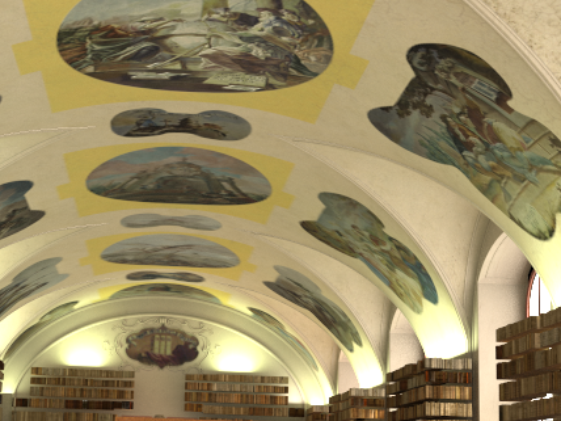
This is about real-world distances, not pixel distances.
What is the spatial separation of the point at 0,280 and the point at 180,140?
9359 millimetres

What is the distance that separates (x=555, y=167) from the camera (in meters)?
15.3

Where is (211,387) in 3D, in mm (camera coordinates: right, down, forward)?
(-2245, 5777, 37713)

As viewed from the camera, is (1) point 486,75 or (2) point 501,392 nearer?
(1) point 486,75

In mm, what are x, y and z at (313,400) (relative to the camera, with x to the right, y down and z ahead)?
(1108, 6352, 38844)

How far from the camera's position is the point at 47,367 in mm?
37240

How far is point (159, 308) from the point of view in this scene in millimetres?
38927

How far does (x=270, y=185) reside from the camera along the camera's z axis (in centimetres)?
2318

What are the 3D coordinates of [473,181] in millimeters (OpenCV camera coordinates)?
(2864, -423, 17639)

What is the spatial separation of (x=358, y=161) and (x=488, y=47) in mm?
6565

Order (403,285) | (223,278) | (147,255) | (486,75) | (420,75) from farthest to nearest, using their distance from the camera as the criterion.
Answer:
(223,278), (147,255), (403,285), (420,75), (486,75)

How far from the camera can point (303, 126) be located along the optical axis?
63.0 ft

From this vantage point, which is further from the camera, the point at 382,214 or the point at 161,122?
the point at 382,214

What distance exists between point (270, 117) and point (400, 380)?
708cm

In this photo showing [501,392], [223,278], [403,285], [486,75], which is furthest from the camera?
[223,278]

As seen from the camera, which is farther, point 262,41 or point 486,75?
point 262,41

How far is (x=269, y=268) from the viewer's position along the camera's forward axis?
30.8 m

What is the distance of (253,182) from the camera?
23.3 meters

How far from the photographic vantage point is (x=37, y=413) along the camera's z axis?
3686cm

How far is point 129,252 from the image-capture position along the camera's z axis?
31259 mm

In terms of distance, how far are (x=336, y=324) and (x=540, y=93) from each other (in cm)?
1821

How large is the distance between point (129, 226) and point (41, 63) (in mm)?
11976

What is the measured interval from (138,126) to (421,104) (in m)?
5.69
